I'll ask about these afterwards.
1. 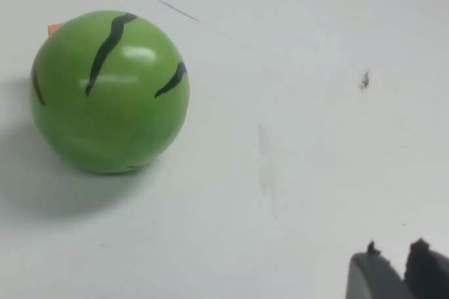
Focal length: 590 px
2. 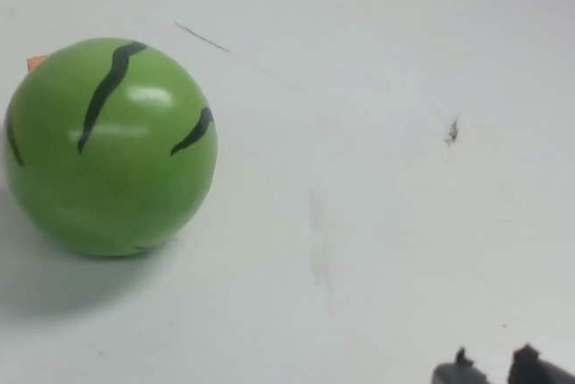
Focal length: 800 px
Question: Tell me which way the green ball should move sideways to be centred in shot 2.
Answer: right

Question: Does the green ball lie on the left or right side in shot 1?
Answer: left

